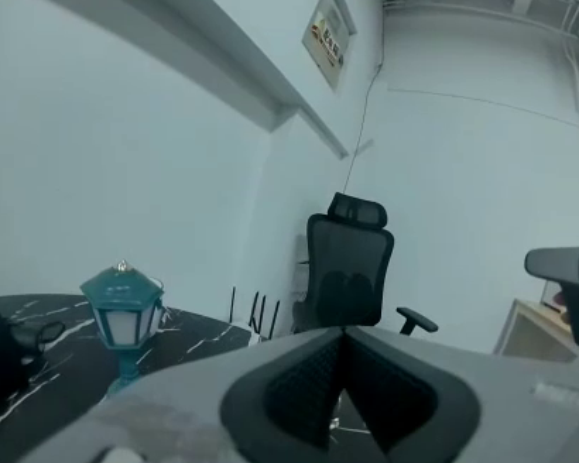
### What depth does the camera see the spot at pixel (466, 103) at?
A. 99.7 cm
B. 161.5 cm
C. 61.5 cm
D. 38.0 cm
A

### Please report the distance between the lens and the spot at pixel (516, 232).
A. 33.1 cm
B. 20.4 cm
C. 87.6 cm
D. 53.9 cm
C

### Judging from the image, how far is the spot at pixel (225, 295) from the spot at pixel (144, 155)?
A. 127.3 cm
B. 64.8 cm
B

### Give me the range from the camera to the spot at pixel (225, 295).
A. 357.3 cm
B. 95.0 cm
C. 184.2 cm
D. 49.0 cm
B

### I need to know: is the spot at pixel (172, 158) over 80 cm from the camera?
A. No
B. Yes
A

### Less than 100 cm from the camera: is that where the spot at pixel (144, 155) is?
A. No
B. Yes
B

